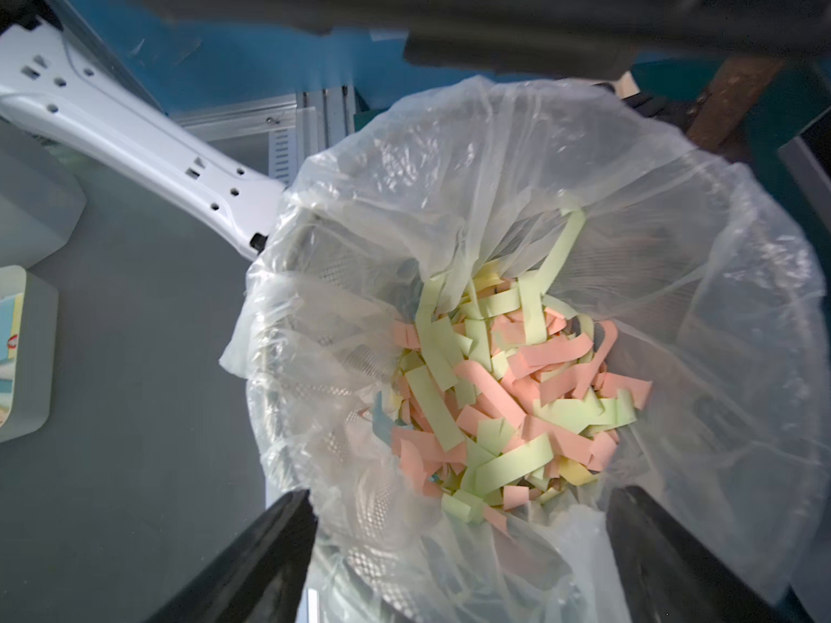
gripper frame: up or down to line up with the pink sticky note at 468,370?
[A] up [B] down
[B] down
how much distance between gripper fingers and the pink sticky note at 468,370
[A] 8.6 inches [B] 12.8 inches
[A] 8.6 inches
